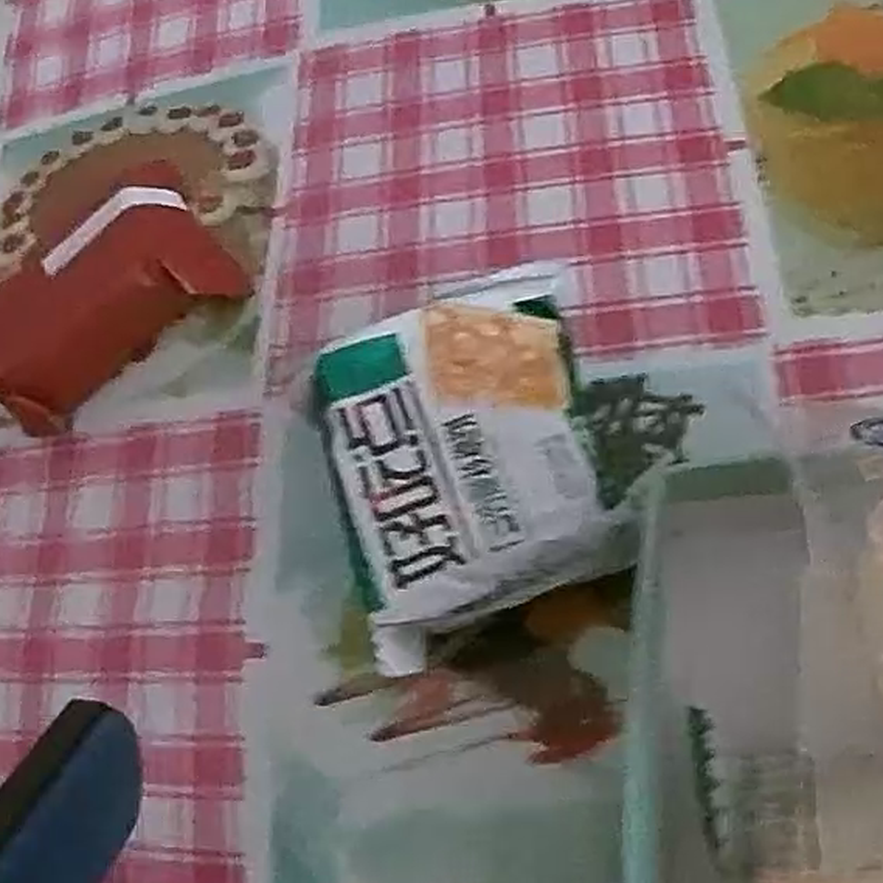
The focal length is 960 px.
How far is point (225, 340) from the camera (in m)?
0.24
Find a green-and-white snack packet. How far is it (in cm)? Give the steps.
Location: (461, 460)
Edges: (418, 309), (508, 606)
Apparent size = sqrt((508 - 418)**2 + (606 - 309)**2) = 310 px
True size ~ 6.6 cm
Distance = focal length * true size / apparent size = 960 * 6.6 / 310 = 20.4 cm
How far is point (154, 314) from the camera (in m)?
0.24
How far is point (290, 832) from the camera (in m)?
0.19
